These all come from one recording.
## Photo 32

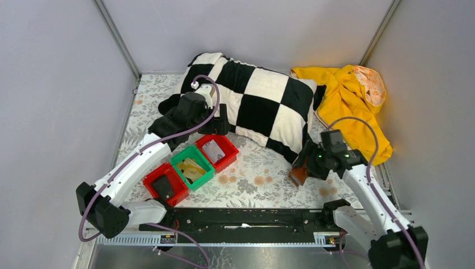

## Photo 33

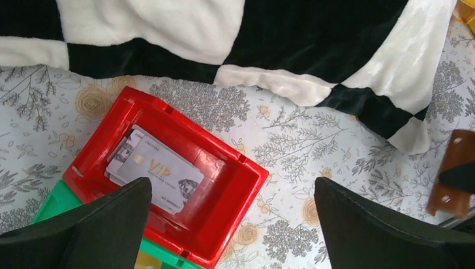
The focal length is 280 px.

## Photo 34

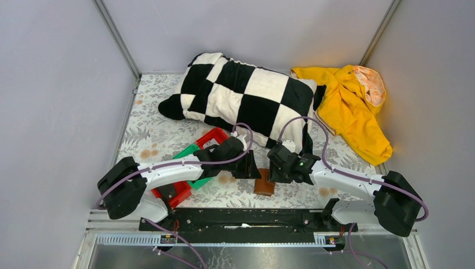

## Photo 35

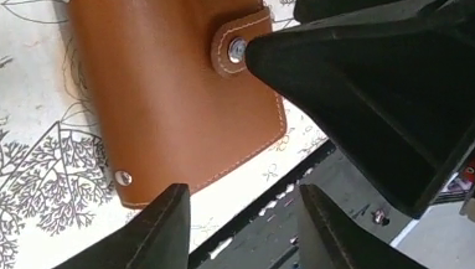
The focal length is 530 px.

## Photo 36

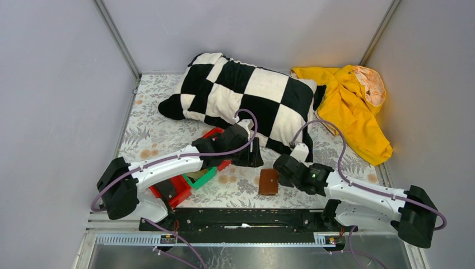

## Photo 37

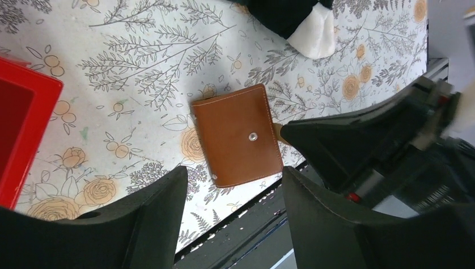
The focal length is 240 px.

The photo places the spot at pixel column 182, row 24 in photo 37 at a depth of 23.6 centimeters.
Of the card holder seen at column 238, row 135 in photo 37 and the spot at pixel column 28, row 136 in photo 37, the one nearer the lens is the spot at pixel column 28, row 136 in photo 37.
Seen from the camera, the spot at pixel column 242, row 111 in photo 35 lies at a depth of 22.1 centimeters.
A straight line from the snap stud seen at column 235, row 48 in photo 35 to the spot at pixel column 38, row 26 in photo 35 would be 7.1 centimeters long.
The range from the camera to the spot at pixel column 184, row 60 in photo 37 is 24.4 centimeters.
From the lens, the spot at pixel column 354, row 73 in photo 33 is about 32.0 centimeters away.
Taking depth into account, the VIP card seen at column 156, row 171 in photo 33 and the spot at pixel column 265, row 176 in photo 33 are 12.9 centimeters apart.
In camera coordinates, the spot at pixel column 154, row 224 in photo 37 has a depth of 9.0 centimeters.
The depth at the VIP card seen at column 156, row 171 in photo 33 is 32.8 centimeters.
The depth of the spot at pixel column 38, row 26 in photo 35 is 17.8 centimeters.
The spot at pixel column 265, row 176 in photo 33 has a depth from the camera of 30.1 centimeters.
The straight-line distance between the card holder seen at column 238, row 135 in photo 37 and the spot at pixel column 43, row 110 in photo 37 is 16.6 centimeters.
